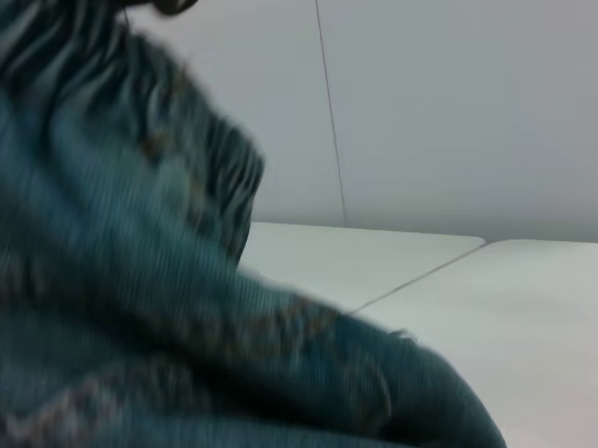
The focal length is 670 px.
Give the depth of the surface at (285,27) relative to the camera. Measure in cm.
92.8 centimeters

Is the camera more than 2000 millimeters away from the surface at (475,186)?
no

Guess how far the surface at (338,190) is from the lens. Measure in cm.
93.7 centimeters

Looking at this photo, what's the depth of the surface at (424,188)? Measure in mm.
844 millimeters

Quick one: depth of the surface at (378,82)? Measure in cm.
85.4 centimeters

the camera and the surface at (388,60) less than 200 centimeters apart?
yes

